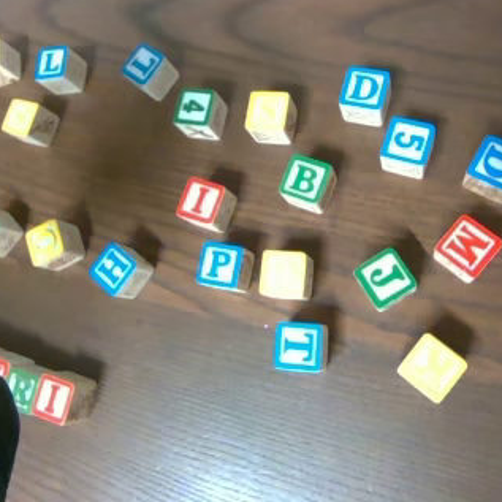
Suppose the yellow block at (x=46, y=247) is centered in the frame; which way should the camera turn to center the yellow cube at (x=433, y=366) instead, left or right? right
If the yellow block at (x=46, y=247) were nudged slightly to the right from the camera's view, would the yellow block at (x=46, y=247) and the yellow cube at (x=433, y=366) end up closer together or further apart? closer together
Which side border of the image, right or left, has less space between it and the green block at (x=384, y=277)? right
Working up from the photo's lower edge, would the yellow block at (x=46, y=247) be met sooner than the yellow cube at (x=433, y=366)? no
